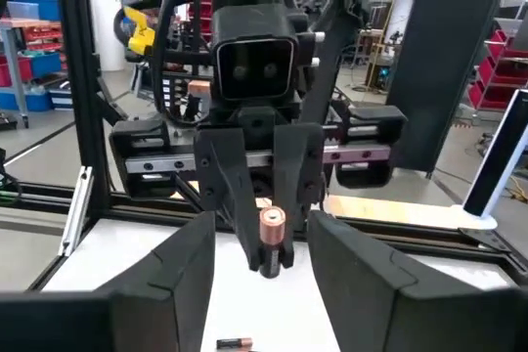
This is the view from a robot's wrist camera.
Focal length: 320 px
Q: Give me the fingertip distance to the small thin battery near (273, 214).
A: 0.034m.
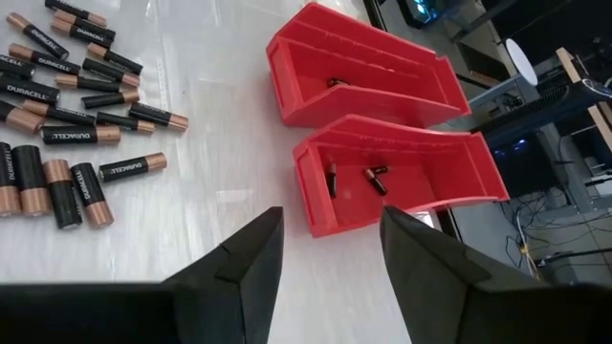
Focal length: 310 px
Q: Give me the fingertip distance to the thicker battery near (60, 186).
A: 0.208m.
